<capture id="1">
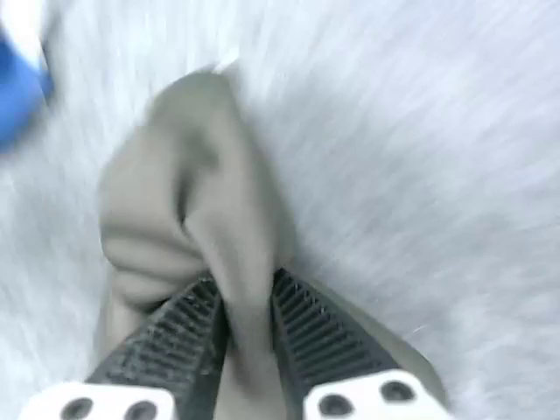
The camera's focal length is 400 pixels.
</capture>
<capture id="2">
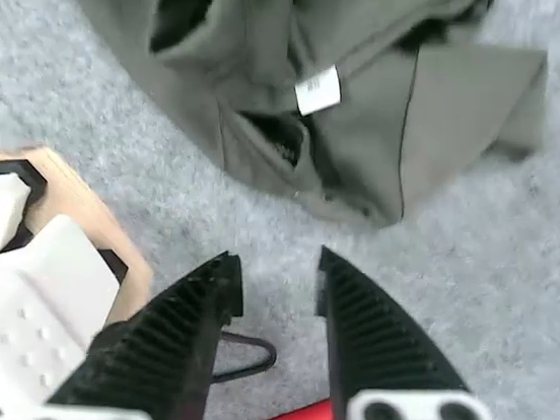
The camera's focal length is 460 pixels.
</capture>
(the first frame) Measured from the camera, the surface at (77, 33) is 0.233 m away.
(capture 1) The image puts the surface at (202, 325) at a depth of 0.101 m.
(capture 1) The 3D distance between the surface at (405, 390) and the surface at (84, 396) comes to 0.061 m.
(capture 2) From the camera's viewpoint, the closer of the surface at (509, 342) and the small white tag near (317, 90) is the small white tag near (317, 90).
